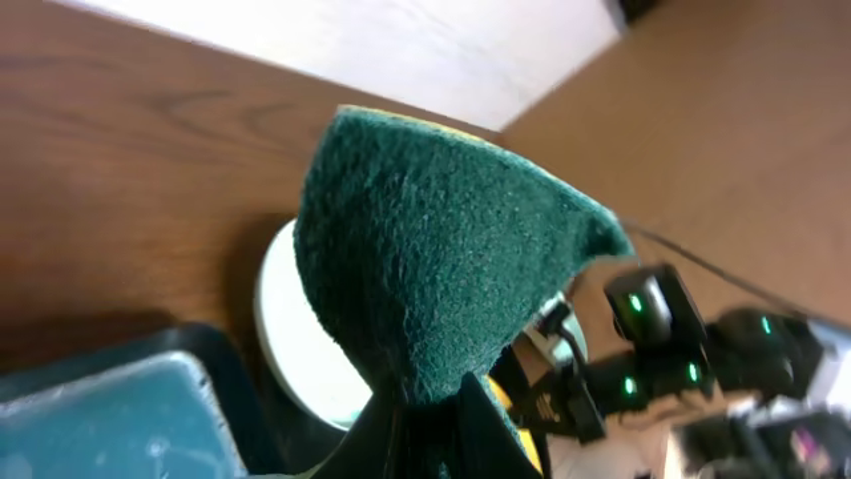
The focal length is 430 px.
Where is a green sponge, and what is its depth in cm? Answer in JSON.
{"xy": [447, 237], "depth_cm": 8.6}
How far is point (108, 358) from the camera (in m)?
0.24
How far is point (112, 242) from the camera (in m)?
0.29
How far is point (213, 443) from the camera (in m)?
0.26
